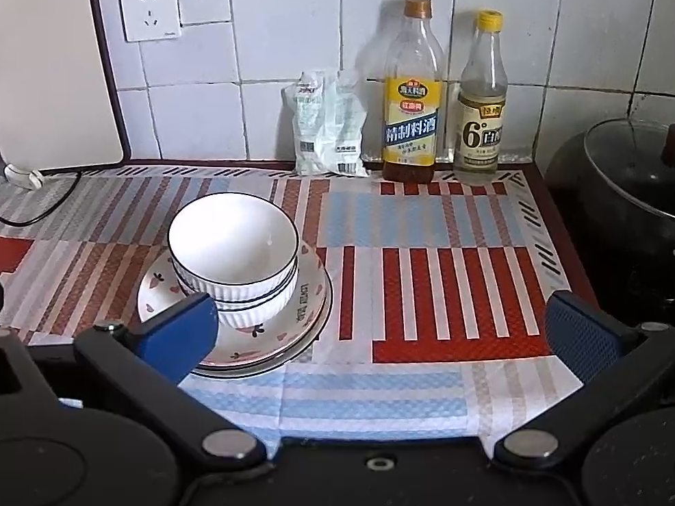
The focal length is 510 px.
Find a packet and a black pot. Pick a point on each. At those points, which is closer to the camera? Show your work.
Packet: at (328, 110), depth ≈ 71.8 cm
Black pot: at (659, 193), depth ≈ 56.6 cm
Depths: 56.6 < 71.8
Closer to the camera: black pot
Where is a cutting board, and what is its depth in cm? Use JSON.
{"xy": [31, 20], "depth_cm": 60.9}
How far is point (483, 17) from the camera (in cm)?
62.4
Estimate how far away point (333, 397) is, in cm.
45.0
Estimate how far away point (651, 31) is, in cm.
66.9
